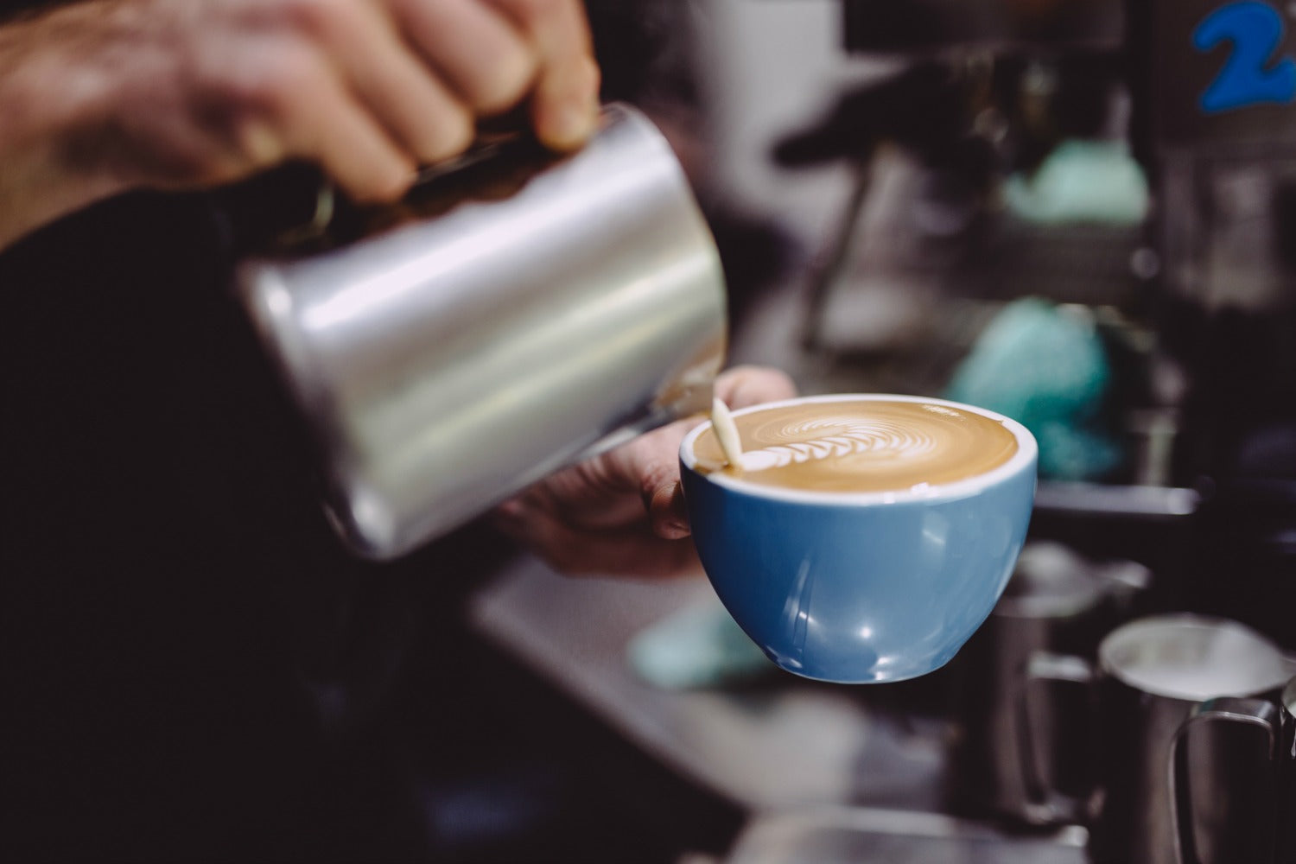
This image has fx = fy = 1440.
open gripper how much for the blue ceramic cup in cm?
8.5 cm.
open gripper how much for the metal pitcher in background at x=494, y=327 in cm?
8.1 cm.
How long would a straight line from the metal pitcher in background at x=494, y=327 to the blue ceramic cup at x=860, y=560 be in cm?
11.3 cm.
